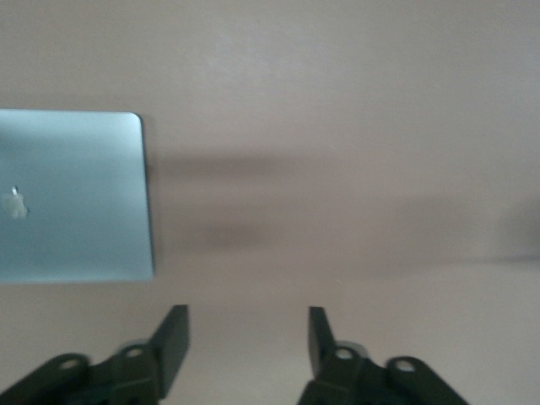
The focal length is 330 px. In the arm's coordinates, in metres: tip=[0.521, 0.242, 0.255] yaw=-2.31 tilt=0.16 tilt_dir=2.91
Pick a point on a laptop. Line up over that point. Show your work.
Laptop: at (76, 221)
Going straight down, the gripper lands at: (245, 198)
Error right in the image ~ -0.206 m
Error up in the image ~ -0.021 m
Image right, in the arm's axes = (cos(yaw), sin(yaw)) = (cos(-2.31), sin(-2.31)) = (-0.674, -0.739)
Image up, in the arm's axes = (-sin(yaw), cos(yaw)) = (0.739, -0.674)
Move = error right * image right + error up * image up = -0.206 * (-0.674, -0.739) + (-0.021) * (0.739, -0.674) = (0.123, 0.166) m
Target = tip + move = (0.521, 0.242) + (0.123, 0.166) = (0.644, 0.408) m
Length of the move = sqrt(0.123**2 + 0.166**2) = 0.207 m
Already lined up (within 0.02 m)? 0.207 >= 0.02, so no
